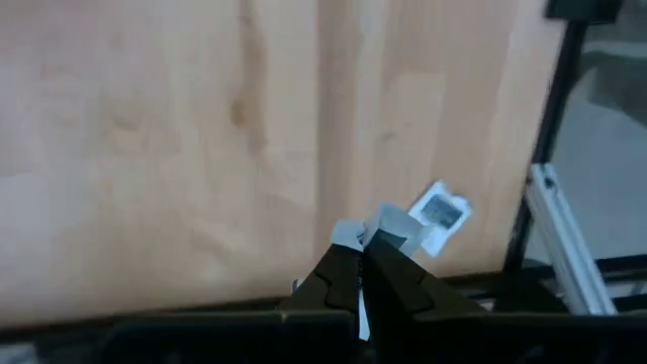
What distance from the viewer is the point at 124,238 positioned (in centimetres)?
23.0

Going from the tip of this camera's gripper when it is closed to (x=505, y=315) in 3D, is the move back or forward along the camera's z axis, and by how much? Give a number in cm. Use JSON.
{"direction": "back", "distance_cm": 7.4}

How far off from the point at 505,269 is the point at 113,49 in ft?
1.172

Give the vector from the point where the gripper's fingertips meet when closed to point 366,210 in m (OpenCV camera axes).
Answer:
(0.022, 0.001, 0.149)

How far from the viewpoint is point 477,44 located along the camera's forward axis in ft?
0.740

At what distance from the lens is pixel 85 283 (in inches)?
9.36

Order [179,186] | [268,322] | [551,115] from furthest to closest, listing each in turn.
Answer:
[551,115] > [179,186] > [268,322]

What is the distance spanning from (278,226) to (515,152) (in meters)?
0.199

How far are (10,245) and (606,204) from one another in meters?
0.483

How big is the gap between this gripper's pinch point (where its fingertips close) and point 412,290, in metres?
0.044

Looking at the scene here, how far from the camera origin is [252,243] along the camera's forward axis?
0.251 meters

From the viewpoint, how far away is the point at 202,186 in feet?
0.744

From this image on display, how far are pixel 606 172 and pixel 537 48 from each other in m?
0.143

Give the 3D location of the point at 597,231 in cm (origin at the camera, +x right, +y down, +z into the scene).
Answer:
(26.4, 4.5, 31.5)

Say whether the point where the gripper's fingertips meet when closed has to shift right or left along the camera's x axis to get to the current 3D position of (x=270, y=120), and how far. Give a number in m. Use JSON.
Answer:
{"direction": "left", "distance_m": 0.047}

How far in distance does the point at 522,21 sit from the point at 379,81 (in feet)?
0.358

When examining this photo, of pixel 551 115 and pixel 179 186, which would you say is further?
pixel 551 115

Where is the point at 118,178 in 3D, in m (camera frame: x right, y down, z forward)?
(-0.137, -0.004, 0.214)

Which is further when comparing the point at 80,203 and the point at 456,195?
the point at 456,195

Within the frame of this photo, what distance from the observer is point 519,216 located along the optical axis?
290mm

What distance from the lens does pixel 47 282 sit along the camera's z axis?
0.232 metres

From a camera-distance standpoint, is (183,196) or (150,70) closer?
(150,70)

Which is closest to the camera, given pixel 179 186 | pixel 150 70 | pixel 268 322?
pixel 268 322

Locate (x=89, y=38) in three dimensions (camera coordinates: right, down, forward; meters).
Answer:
(-0.134, -0.083, 0.183)

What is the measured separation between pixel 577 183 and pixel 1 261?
0.454m

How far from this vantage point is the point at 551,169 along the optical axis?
27.2cm

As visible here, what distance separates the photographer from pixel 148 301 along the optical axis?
0.253 meters
